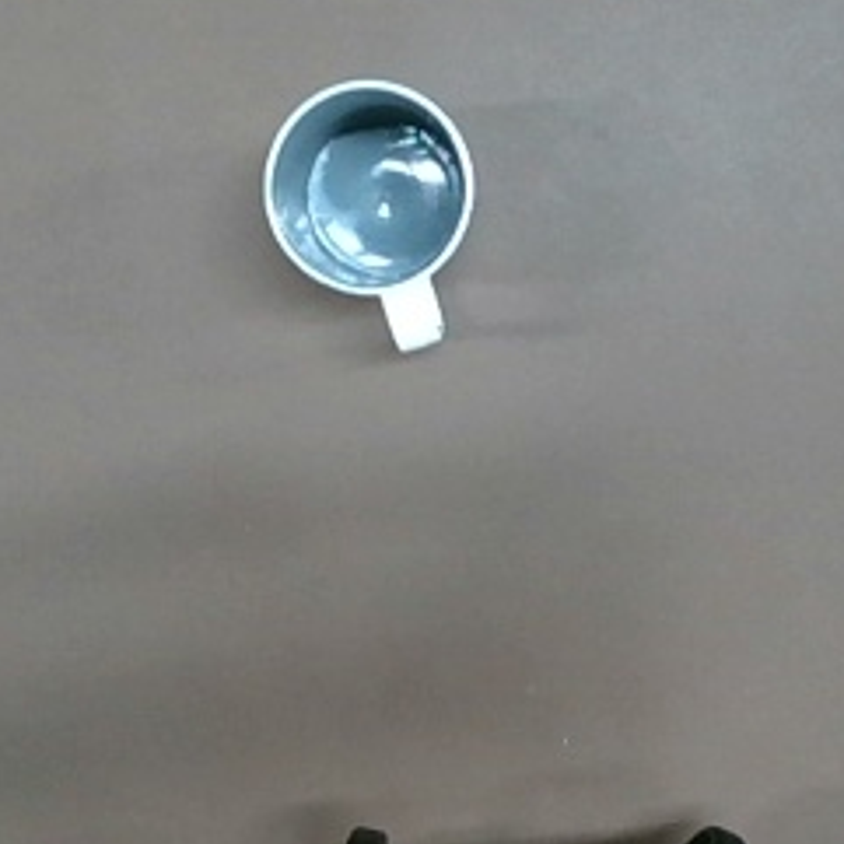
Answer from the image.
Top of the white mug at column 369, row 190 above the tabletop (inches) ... 2.5
